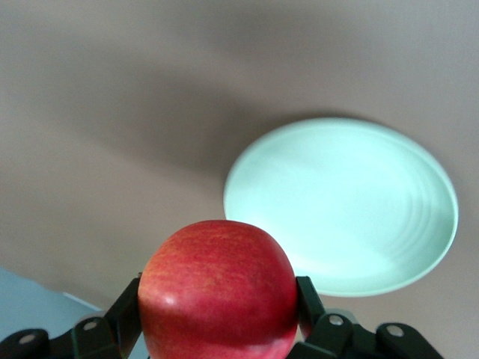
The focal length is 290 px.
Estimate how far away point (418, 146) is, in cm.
24.5
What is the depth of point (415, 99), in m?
0.232
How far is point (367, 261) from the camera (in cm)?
32.5
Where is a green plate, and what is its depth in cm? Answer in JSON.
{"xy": [356, 202], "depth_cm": 29.1}
